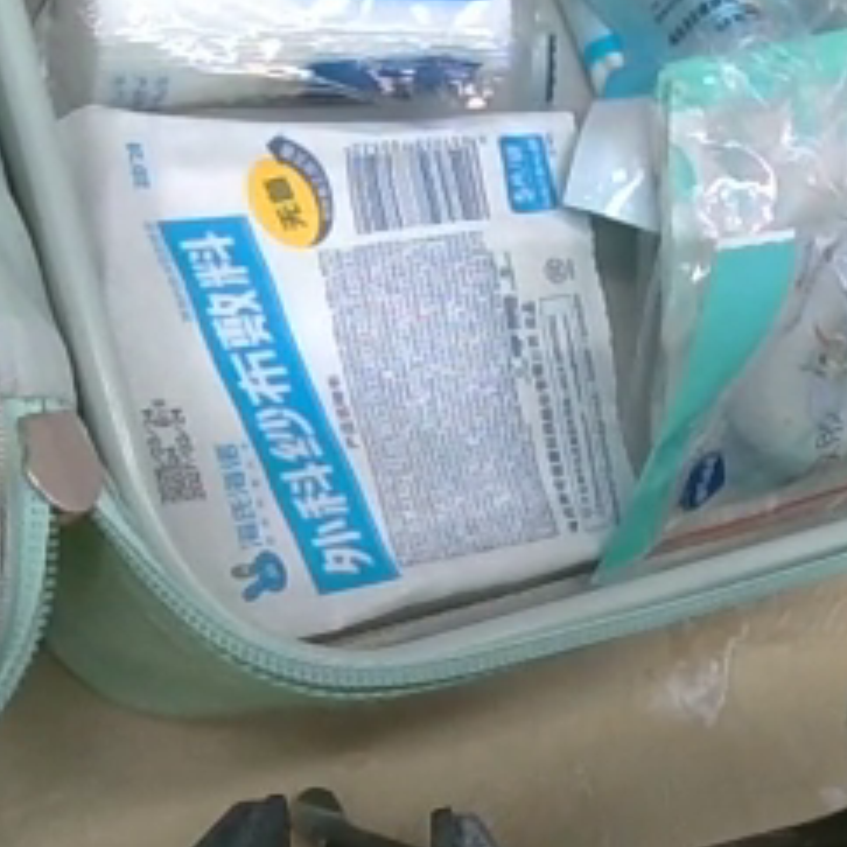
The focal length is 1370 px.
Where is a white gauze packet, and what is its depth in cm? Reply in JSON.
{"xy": [358, 341], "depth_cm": 25.4}
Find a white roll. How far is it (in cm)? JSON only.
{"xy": [173, 22], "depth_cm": 23.5}
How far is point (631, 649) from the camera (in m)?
0.30
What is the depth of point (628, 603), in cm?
20.4
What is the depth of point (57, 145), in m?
0.18
